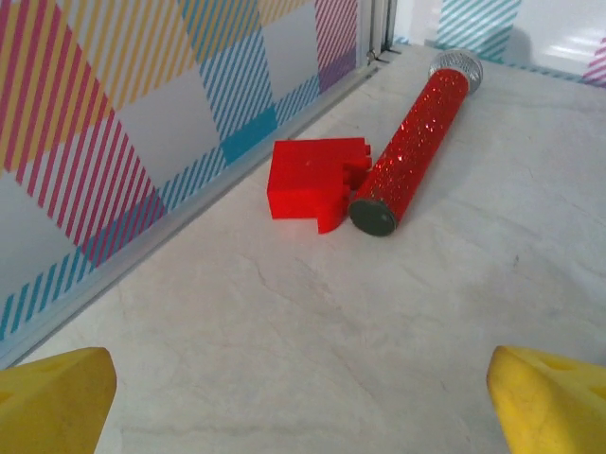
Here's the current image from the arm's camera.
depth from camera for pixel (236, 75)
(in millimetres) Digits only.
373

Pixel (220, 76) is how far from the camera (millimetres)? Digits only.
359

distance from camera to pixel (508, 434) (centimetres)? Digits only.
8.6

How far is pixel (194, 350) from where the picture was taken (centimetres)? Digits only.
23.9

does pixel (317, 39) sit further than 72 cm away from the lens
no

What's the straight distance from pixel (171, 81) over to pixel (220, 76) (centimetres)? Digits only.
5.5

